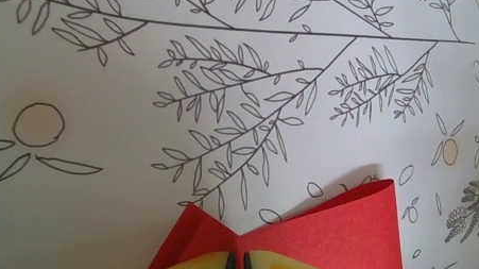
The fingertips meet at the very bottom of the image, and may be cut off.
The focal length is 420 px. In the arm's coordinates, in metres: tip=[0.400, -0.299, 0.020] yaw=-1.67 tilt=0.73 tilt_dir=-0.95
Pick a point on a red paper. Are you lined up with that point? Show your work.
Red paper: at (346, 237)
Going straight down, the gripper lands at: (230, 263)
Offset right in the image ~ 0.037 m
Offset up in the image ~ 0.001 m
Image right, in the arm's axes = (cos(yaw), sin(yaw)) = (cos(-1.67), sin(-1.67)) = (-0.099, -0.995)
Image up, in the arm's axes = (-sin(yaw), cos(yaw)) = (0.995, -0.099)
Move = offset right * image right + offset up * image up = 0.037 * (-0.099, -0.995) + 0.001 * (0.995, -0.099) = (-0.003, -0.037) m
Target = tip + move = (0.400, -0.299) + (-0.003, -0.037) = (0.397, -0.336) m
Distance to move = sqrt((-0.003)**2 + (-0.037)**2) = 0.037 m
Lined up (within 0.02 m)? 0.037 >= 0.02, so no
